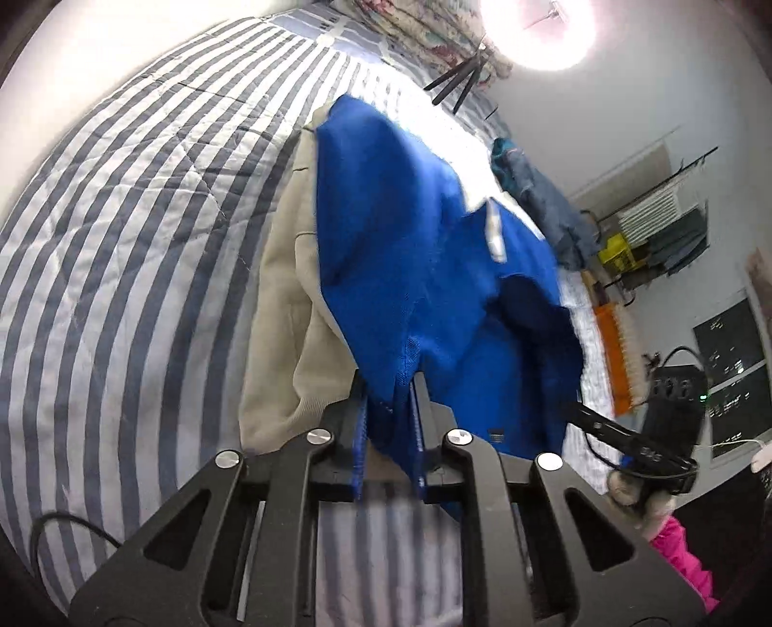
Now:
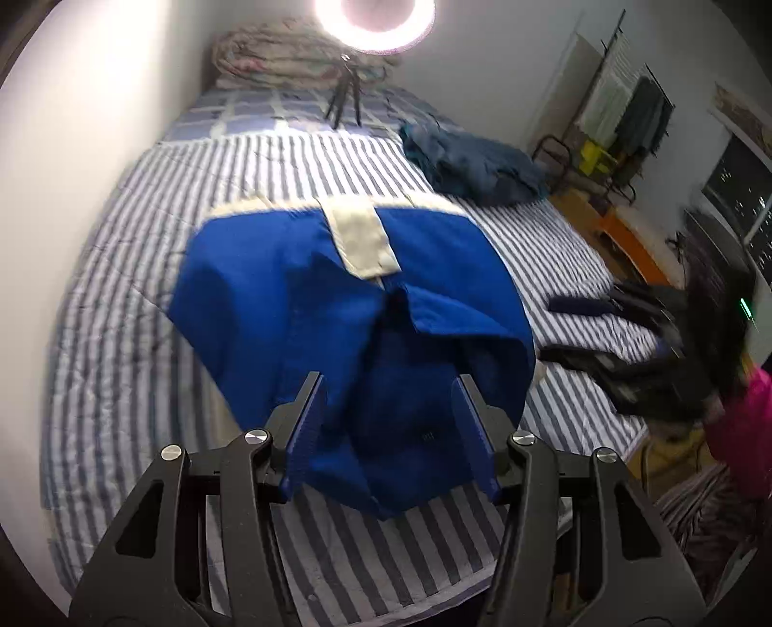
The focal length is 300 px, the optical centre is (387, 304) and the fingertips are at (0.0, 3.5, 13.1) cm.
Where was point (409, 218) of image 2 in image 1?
[515, 223]
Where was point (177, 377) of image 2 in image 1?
[201, 297]
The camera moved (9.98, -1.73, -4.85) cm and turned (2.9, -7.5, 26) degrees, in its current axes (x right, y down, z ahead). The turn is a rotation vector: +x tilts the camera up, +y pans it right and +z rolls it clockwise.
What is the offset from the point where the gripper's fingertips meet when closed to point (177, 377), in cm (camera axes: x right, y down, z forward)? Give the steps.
In image 1: (201, 297)
Lens distortion: too large to triangulate
Estimated depth ≈ 19.3 cm
Right of the camera ≈ -16.9 cm
Down from the camera ≈ 5.9 cm
Offset = (right, down, depth) − fingertips = (-16.9, 5.9, 19.3) − (0.0, 3.5, 13.1) = (-16.9, 2.4, 6.2) cm
Would closing now pinch that exact spot? no
